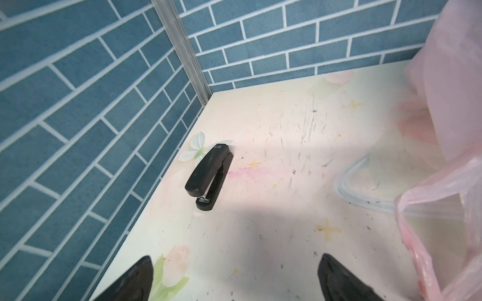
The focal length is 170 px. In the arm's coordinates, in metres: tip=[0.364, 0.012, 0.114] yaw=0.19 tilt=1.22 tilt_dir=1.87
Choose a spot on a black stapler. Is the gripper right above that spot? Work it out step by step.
Black stapler: at (206, 179)
Spot straight below the gripper: (264, 293)
Offset right in the image ≈ -0.061 m
Offset up in the image ≈ 0.123 m
Image right, in the arm's axes = (cos(yaw), sin(yaw)) = (cos(0.19), sin(0.19)) = (0.982, 0.189)
Image up, in the arm's axes = (-sin(yaw), cos(yaw)) = (-0.189, 0.982)
Move = offset right · image right + offset up · image up = -0.061 · (0.982, 0.189) + 0.123 · (-0.189, 0.982) = (-0.083, 0.109) m
New position = tip + move = (0.364, 0.012) + (-0.083, 0.109) = (0.281, 0.121) m
Length of the move = √((-0.083)² + 0.109²) = 0.137 m
Lined up (within 0.02 m)? 0.137 ≥ 0.02, so no
